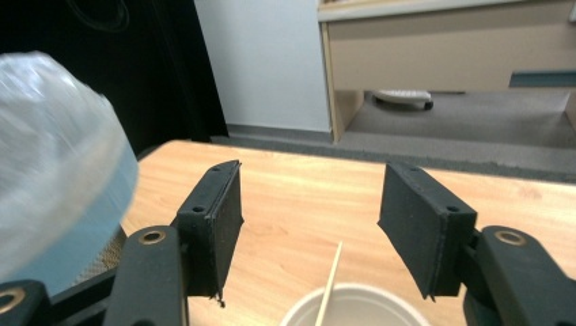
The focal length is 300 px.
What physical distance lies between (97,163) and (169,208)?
357 mm

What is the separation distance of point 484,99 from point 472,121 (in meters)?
0.324

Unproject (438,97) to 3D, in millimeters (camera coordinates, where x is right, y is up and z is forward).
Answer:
(1041, 453, 2030)

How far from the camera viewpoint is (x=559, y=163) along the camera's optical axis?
4.250 feet

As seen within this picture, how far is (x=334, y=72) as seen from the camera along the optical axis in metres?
1.536

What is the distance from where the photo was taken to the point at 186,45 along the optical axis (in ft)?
4.964

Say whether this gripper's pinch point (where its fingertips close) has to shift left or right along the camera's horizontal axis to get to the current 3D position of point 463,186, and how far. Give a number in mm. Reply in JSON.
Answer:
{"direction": "right", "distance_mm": 242}

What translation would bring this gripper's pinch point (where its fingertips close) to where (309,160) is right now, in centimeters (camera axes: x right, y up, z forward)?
(3.1, 1.0, 43.2)

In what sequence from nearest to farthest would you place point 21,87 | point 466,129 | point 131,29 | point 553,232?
1. point 21,87
2. point 553,232
3. point 131,29
4. point 466,129

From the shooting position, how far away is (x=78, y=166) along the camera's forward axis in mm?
149

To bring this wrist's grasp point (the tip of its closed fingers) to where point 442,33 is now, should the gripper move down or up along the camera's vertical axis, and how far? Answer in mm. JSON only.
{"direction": "up", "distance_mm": 545}

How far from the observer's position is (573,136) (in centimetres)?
143.2

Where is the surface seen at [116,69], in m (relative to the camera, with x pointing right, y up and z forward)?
(-0.842, 0.457, 1.443)

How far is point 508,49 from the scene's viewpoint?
3.784 ft

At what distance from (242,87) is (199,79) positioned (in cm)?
30.4

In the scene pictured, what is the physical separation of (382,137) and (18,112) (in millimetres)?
1731

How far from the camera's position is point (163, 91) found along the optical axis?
5.447 feet

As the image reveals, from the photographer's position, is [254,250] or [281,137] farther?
[281,137]

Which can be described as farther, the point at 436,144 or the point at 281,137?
the point at 281,137

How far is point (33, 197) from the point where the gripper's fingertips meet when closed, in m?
0.125

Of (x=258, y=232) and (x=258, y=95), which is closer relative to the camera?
(x=258, y=232)

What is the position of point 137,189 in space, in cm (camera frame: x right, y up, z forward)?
(-28.7, -5.1, 56.4)

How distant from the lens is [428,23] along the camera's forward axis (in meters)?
1.221

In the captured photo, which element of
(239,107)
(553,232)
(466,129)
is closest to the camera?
(553,232)

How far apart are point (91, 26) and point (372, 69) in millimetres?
1312

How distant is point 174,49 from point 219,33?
308 mm

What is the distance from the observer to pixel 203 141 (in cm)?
179.4
